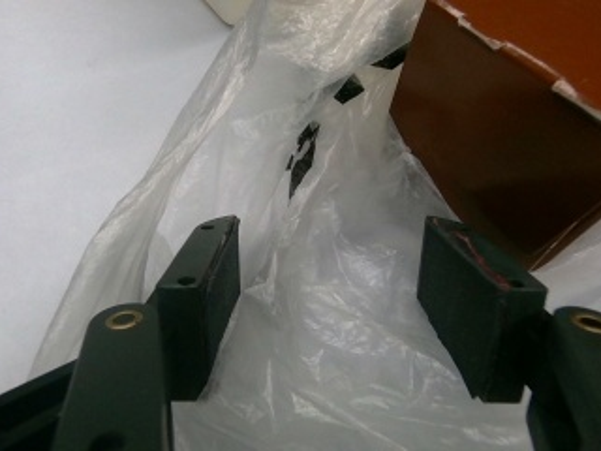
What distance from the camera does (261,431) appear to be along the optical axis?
82mm

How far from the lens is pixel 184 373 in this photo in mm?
63

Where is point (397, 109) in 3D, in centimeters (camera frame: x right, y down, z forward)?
(2.6, -3.2, 11.2)

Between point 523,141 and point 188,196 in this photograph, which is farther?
point 188,196

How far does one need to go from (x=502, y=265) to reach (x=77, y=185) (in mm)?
122

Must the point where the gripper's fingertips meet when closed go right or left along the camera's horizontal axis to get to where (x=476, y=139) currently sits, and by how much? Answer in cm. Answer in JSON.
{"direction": "right", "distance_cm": 3.3}

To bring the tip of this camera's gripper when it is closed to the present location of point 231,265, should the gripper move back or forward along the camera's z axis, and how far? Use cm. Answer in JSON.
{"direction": "back", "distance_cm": 3.2}

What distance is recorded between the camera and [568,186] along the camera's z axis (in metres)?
0.08

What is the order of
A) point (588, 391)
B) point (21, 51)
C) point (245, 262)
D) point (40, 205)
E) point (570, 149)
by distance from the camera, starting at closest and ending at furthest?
point (588, 391)
point (570, 149)
point (245, 262)
point (40, 205)
point (21, 51)

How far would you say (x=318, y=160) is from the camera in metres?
0.11

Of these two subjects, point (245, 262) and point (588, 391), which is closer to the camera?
point (588, 391)

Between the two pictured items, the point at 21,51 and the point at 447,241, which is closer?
the point at 447,241

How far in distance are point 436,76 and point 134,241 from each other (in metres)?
0.09

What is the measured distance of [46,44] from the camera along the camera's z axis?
165 mm

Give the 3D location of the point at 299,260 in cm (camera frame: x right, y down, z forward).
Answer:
(0.0, 0.9, 10.1)

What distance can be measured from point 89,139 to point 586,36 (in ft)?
0.46

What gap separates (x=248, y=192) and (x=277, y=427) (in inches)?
2.26

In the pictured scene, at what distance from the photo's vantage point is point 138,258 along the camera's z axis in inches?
4.12

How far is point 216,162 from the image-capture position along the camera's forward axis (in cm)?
11.6

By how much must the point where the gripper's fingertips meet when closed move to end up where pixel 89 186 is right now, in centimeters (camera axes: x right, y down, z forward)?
(-7.4, -2.0, 1.4)

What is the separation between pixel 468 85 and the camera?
0.294 feet

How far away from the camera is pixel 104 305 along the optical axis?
0.326 feet

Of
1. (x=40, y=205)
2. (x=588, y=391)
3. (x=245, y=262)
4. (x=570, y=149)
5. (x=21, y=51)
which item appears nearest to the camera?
(x=588, y=391)

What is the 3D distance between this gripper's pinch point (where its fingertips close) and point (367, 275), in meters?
0.02

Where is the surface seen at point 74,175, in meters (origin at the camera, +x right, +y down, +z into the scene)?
(-0.073, -0.016, 0.130)

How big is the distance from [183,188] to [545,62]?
8.8 cm

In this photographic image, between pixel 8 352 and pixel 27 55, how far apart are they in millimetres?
124
